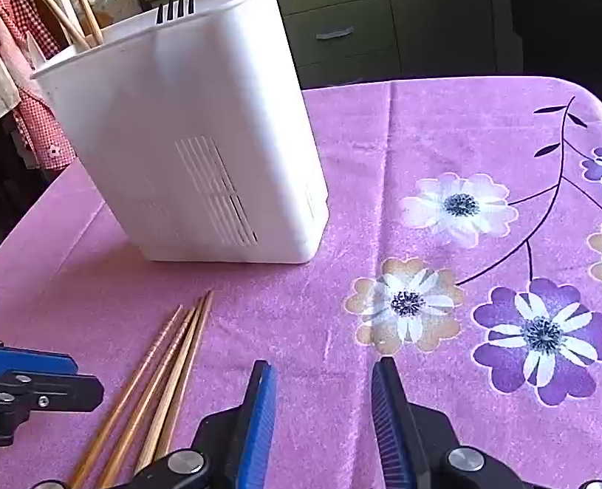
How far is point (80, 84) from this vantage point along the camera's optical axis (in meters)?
0.211

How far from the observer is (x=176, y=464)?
76mm

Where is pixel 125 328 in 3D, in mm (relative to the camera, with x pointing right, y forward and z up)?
(-113, 275, -53)

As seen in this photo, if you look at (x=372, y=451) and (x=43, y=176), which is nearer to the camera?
(x=372, y=451)

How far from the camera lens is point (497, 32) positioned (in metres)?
1.530

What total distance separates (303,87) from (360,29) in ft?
1.081

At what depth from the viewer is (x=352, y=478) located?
0.171 meters

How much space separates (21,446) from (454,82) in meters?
0.469

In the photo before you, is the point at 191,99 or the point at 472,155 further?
the point at 472,155

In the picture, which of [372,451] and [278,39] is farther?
[278,39]

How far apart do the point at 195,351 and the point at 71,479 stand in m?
0.103

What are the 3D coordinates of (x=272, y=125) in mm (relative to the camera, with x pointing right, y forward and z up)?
(-14, 213, 57)

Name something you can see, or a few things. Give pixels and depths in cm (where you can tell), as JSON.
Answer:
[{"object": "black fork", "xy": [176, 5]}, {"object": "loose chopsticks", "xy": [167, 363], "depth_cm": 24.4}, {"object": "holder", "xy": [189, 149], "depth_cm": 22.7}]

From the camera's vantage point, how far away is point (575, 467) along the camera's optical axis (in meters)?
0.144

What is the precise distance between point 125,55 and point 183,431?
185mm

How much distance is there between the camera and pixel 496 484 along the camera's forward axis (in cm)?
6.6

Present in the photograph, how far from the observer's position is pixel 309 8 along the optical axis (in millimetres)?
1542

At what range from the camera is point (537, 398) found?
17.3cm
